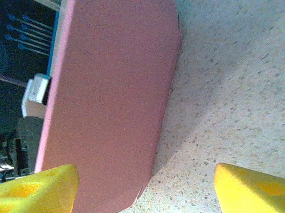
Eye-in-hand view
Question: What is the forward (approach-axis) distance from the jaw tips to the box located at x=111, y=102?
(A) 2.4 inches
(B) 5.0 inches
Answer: A

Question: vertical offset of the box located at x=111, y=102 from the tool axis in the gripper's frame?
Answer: up: 0.5 inches

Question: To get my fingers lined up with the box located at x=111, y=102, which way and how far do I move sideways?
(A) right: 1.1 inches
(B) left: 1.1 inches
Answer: B

